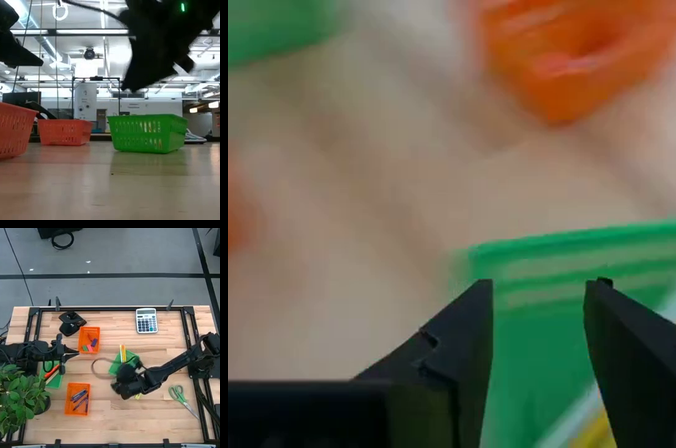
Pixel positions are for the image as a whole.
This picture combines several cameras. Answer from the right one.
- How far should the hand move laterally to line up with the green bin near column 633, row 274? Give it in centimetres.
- Right: 5.1 centimetres
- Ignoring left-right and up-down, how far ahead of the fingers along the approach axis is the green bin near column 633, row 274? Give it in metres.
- 0.081 metres
